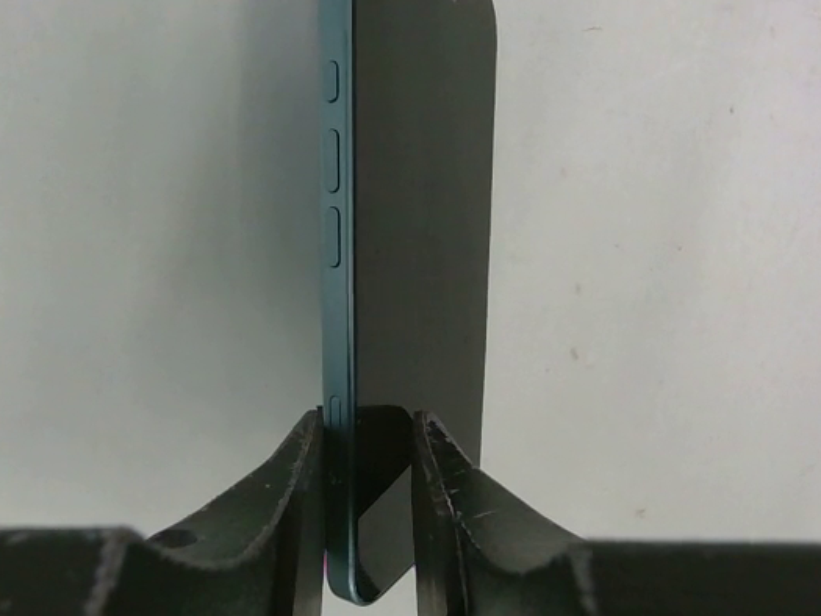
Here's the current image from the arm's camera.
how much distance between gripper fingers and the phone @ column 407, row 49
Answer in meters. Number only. 0.087
